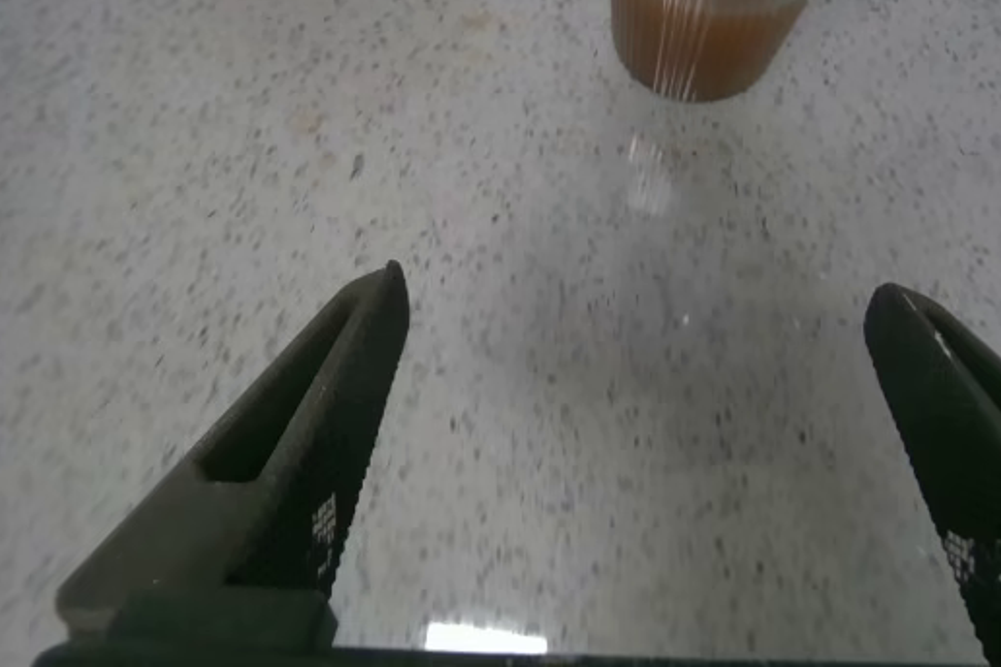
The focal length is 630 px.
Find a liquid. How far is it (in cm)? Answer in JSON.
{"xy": [701, 24], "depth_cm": 20.6}
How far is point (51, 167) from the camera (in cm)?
25.3
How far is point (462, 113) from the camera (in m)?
0.256
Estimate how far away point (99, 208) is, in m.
0.249
